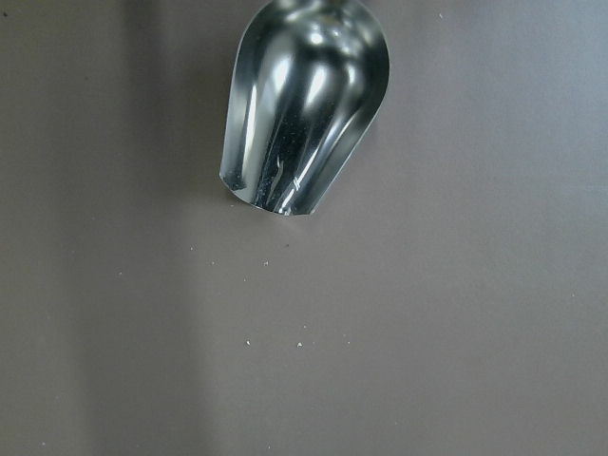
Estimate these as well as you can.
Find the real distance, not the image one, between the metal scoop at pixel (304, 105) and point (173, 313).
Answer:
17.7 cm.
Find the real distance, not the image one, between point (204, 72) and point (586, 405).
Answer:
40.0 cm.
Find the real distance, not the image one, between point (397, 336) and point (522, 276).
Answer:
10.8 cm.
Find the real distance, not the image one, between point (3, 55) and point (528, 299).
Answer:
42.1 cm.
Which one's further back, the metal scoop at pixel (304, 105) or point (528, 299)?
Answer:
Point (528, 299).
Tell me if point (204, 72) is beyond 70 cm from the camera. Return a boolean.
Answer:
False
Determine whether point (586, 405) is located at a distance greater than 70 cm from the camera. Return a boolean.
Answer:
False
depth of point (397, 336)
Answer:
34.0 cm.
